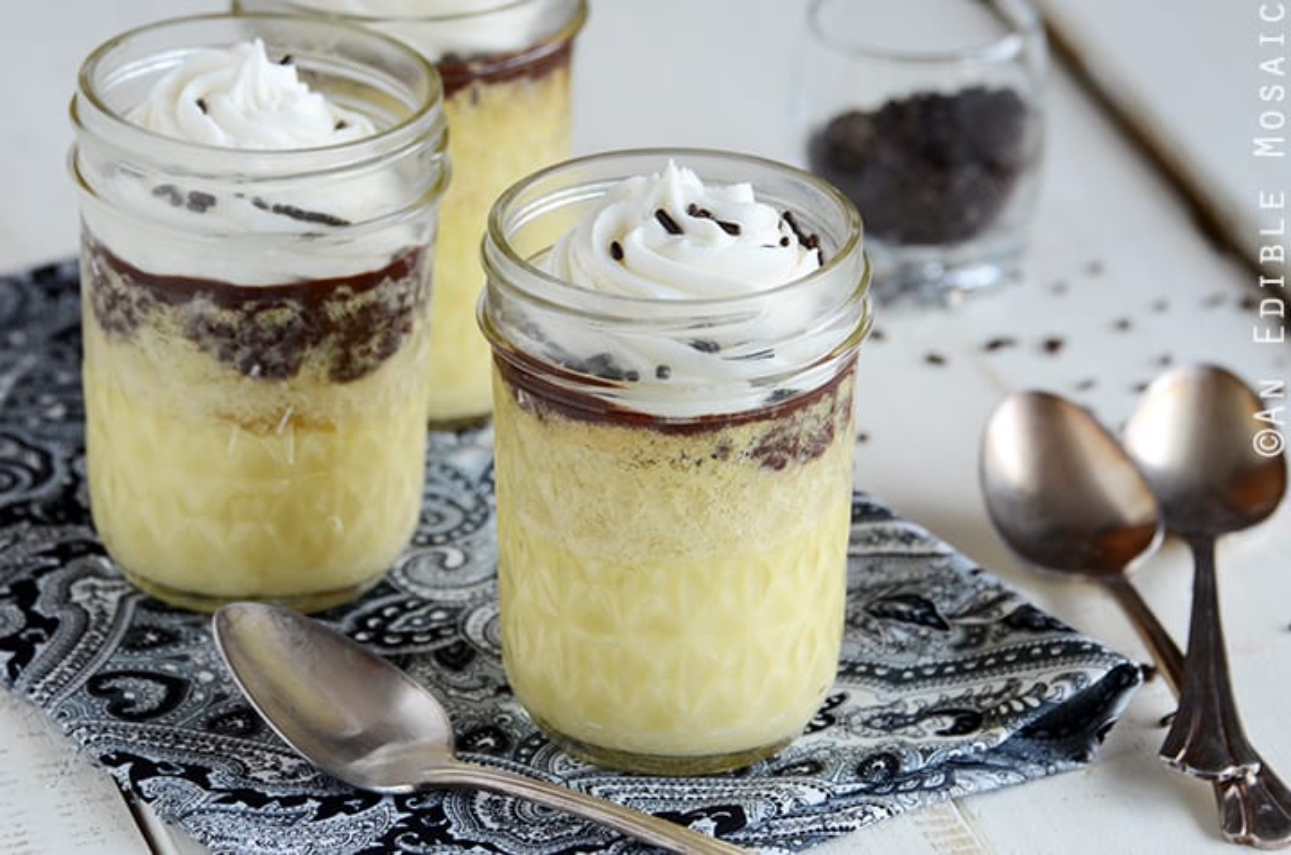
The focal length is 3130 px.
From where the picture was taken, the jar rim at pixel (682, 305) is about 53.6 cm away.
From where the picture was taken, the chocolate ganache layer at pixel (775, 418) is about 55.2 cm away.
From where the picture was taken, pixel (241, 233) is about 58.5 cm away.
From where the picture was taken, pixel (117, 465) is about 62.2 cm away.
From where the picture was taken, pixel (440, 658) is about 61.7 cm away.
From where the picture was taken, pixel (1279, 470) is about 67.7 cm away.
